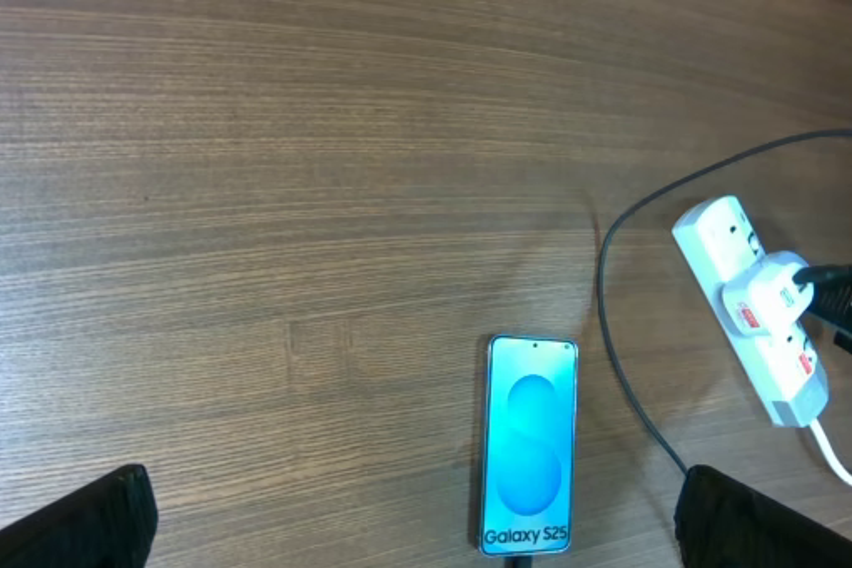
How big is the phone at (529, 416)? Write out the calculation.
True size: about 14.3 cm
Endpoints: (523, 553), (534, 338)
Size in pixels = sqrt((534 - 523)^2 + (553 - 338)^2) = 215 px
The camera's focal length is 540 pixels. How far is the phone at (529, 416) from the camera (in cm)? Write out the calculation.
Depth = focal length * true size / size in pixels = 540 * 14.3 / 215 = 35.9 cm
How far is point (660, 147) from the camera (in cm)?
44.4
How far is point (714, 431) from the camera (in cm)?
44.1
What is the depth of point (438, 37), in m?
0.376
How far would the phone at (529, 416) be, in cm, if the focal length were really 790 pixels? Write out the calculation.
Depth = focal length * true size / size in pixels = 790 * 14.3 / 215 = 52.5 cm
